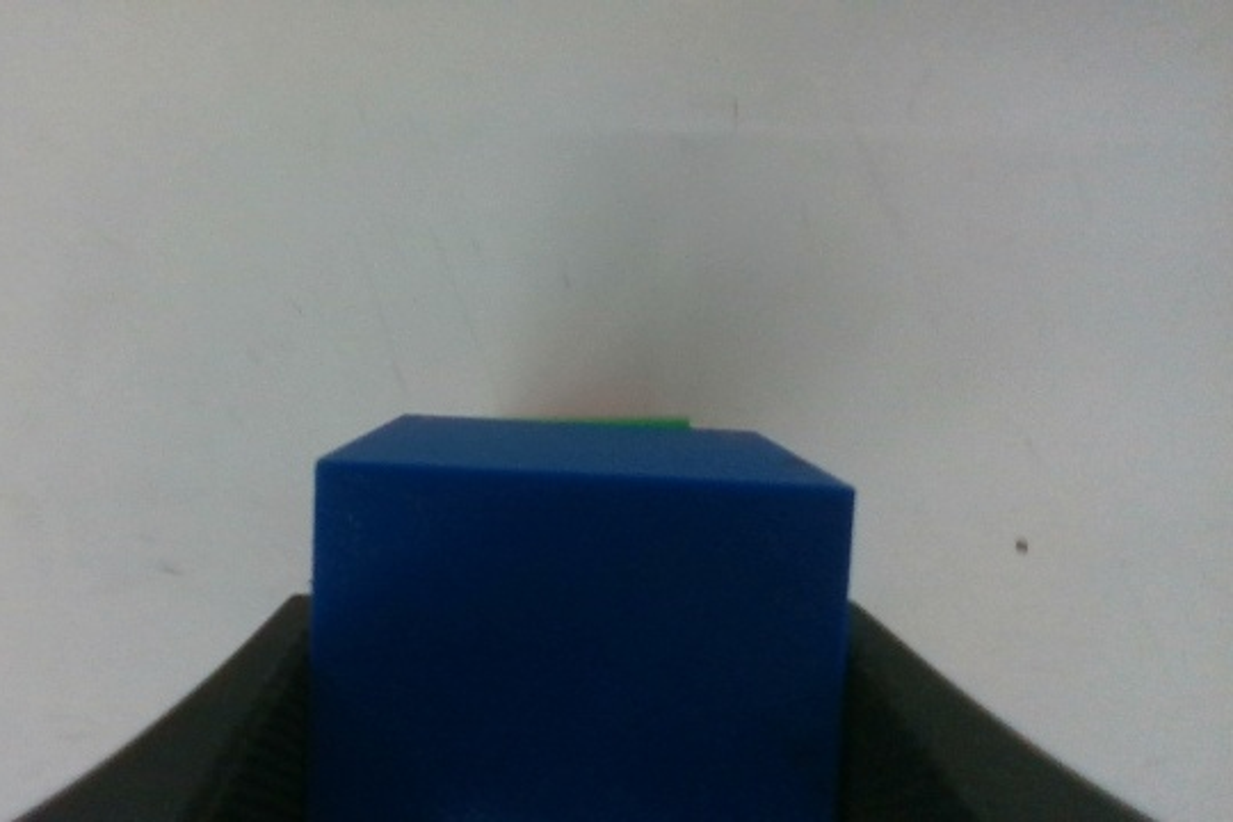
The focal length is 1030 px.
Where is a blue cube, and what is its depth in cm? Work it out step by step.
Location: (581, 617)
Opposite edges: (314, 617), (846, 632)
Span in the image = sqrt((846 - 314)^2 + (632 - 617)^2) = 532 px
Real span ≈ 5.6 cm
Depth = focal length * real span / span in the image = 1030 * 5.6 / 532 = 10.8 cm
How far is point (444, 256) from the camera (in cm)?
30.1
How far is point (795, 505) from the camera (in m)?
0.12
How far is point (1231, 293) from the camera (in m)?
0.29
